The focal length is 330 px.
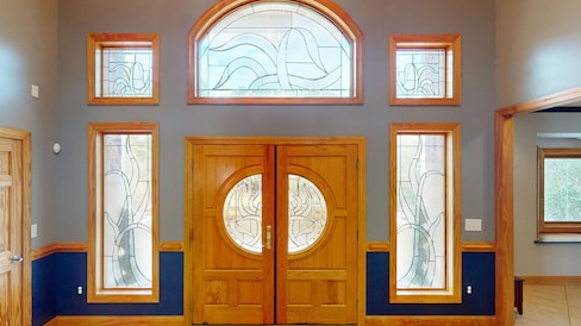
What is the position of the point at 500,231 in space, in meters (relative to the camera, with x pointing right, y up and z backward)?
(2.31, -0.76, -3.83)

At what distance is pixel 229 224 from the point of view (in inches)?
144

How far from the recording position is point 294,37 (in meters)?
3.88

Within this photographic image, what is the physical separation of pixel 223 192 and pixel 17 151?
1984mm

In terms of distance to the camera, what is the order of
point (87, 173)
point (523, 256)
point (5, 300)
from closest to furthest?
point (5, 300)
point (87, 173)
point (523, 256)

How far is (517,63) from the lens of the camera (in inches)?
143

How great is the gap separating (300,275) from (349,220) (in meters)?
0.81

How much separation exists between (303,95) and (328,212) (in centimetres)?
135

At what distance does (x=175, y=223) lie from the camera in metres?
3.61

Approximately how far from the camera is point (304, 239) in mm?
3732

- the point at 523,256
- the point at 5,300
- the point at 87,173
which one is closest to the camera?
the point at 5,300

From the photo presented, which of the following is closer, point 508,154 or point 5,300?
point 5,300

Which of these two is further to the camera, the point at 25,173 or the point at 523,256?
the point at 523,256

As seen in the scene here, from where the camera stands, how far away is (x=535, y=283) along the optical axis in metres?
5.43

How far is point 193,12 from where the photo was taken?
12.2 ft

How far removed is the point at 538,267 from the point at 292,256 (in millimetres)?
4318

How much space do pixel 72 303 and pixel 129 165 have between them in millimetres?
1643

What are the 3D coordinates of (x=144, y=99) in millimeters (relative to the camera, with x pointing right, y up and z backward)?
(-1619, 701, -3628)

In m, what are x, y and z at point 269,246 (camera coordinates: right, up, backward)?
(-0.24, -0.93, -3.65)

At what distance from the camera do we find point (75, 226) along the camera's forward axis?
3537mm

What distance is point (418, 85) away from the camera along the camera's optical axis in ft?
13.0

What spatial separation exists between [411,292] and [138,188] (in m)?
3.28

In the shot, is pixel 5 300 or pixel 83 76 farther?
pixel 83 76
